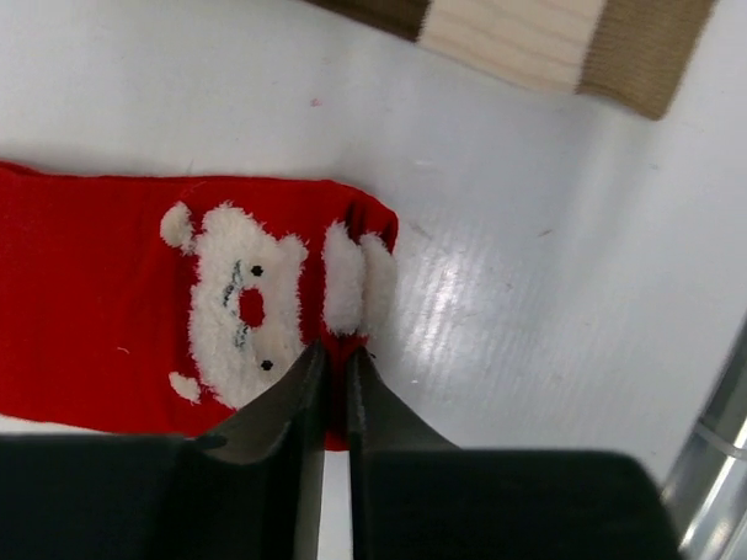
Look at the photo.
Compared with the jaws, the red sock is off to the left.
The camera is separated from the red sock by 145 millimeters.
